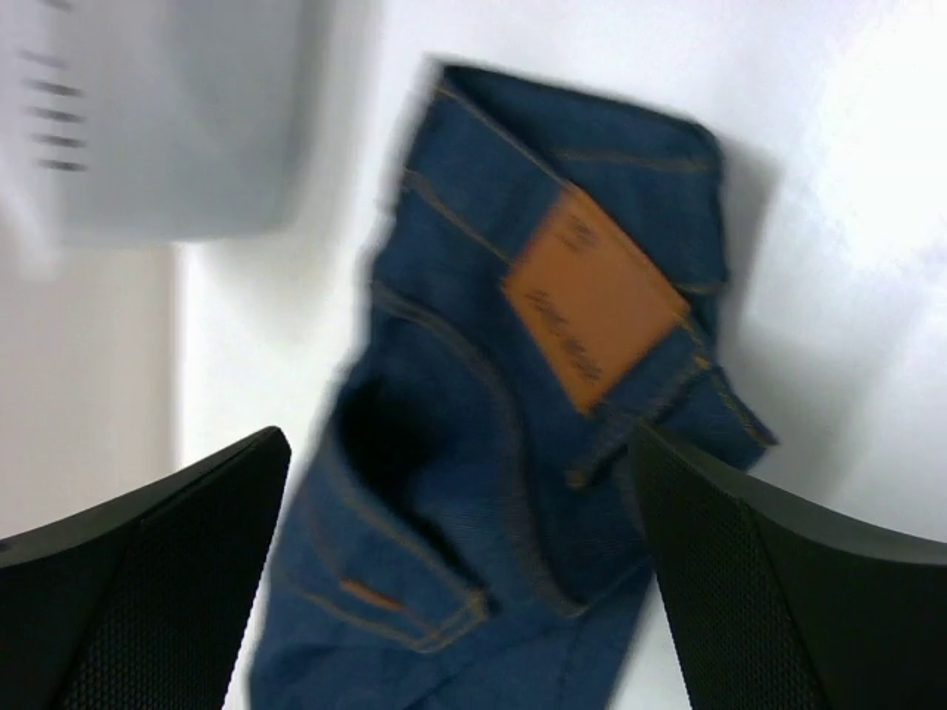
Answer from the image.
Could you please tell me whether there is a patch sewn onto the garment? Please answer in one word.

Yes

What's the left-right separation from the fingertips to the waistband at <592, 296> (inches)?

right: 1.9 inches

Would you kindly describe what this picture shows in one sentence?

A pair of dark blue jeans with a brown patch at the waist lies crumpled on a white surface between two dark gripper fingers, with a pale plastic container at the upper left.

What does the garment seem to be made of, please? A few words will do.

Dark blue denim

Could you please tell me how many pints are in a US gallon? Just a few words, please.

Eight pints

